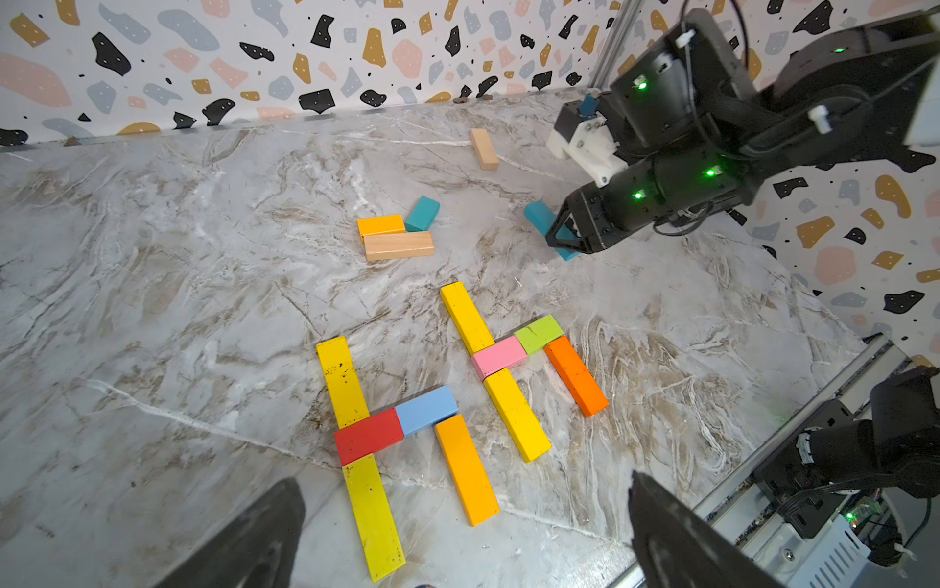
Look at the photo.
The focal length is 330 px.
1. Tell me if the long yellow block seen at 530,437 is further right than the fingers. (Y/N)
Y
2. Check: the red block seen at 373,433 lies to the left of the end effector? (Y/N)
Y
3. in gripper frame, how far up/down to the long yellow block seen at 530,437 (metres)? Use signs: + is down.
+0.179
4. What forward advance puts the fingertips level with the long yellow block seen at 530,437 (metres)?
0.183
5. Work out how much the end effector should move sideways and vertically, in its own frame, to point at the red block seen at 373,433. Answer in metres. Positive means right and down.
[-0.086, +0.155]
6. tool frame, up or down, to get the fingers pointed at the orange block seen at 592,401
down
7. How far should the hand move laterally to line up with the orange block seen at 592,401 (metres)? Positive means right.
+0.145
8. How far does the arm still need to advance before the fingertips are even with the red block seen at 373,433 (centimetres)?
16.6
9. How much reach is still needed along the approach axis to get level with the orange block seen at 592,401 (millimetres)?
225
